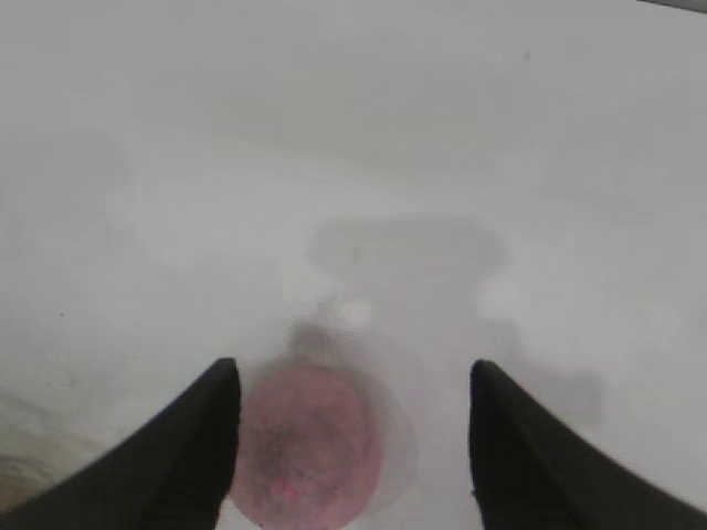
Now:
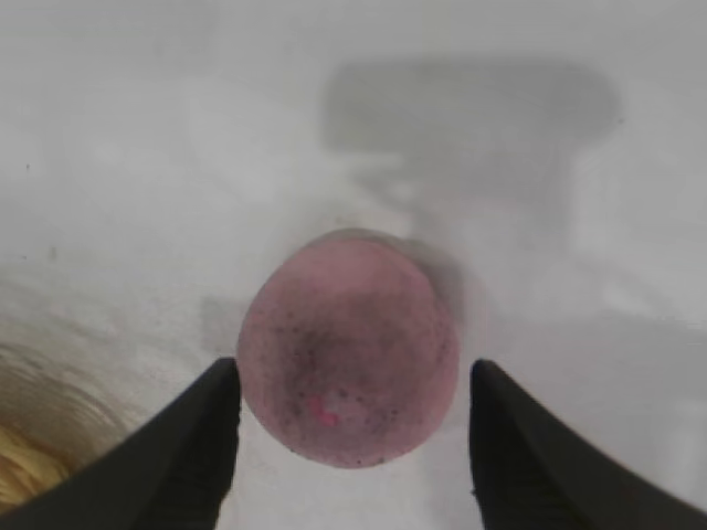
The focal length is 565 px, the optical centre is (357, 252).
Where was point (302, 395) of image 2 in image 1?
[271, 477]
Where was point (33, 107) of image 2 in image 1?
[74, 272]
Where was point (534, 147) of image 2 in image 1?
[426, 306]
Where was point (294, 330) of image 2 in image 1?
[266, 430]
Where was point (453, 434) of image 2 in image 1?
[378, 517]
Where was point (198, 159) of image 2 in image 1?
[196, 311]
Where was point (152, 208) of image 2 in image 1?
[158, 346]
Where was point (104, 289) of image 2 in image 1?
[112, 409]
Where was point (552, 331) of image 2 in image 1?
[445, 433]
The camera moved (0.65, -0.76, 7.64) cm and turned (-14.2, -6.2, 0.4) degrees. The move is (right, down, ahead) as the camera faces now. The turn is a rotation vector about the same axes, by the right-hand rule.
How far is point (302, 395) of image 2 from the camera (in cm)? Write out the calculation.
In image 1: (271, 477)
Lens distortion: small
Corrected for the turn = (271, 477) rotated by (14.2, 6.2, -0.4) degrees = (337, 325)
Disparity in y = 325 - 395 = -70 px
Pixels from centre = 325 - 252 = 73 px
Depth = (focal length · move down - pixels from centre · move ahead) / disparity = (565 · (-0.76) - 73 · 7.64) / (-70) = (-429.4 - 557.72) / (-70) = -987.12 / (-70) = 14.1 cm
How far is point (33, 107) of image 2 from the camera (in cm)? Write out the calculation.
In image 1: (74, 272)
Lens distortion: small
Corrected for the turn = (74, 272) rotated by (14.2, 6.2, -0.4) degrees = (142, 134)
Disparity in x = 142 - 33 = 109 px
Pixels from centre = 142 - 357 = -215 px
Depth = (focal length · move right - pixels from centre · move ahead) / disparity = (565 · 0.65 - (-215) · 7.64) / 109 = (367.25 - (-1642.6)) / 109 = 2009.85 / 109 = 18.4 cm
